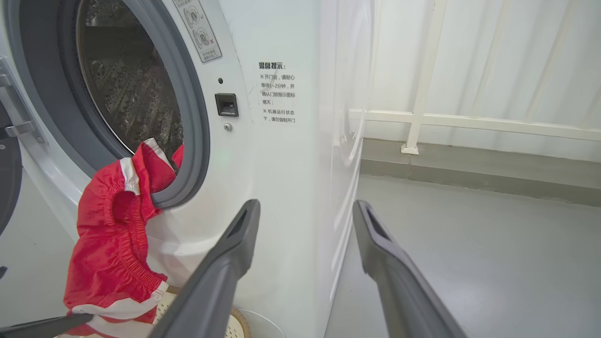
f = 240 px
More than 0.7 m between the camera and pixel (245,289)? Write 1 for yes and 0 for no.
0
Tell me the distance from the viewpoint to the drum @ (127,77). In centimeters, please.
about 50.0 cm
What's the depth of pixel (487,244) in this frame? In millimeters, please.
about 641 mm
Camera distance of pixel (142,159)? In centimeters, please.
about 32.8 cm
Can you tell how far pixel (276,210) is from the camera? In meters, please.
about 0.236 m
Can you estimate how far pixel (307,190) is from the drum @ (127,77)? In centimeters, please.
about 53.5 cm
